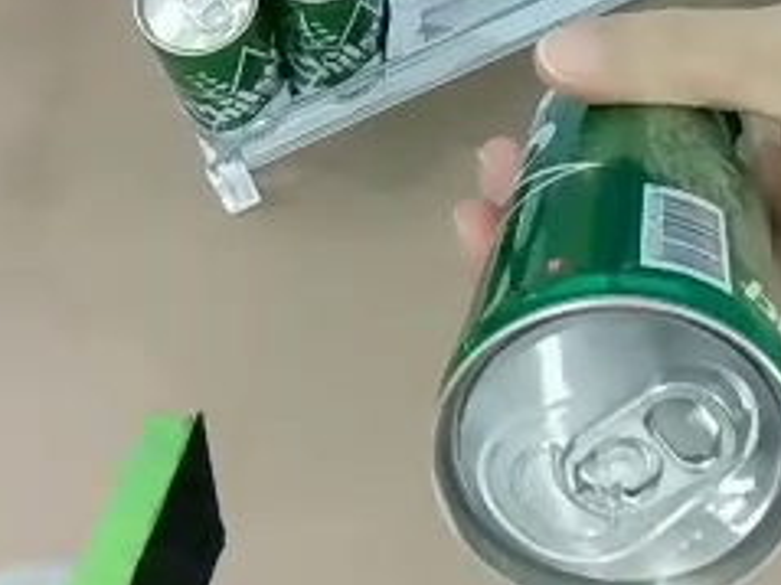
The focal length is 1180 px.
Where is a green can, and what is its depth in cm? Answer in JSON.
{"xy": [200, 14], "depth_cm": 46.2}
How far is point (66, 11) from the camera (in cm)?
60.6
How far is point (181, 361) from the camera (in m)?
0.555
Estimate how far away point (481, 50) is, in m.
0.608
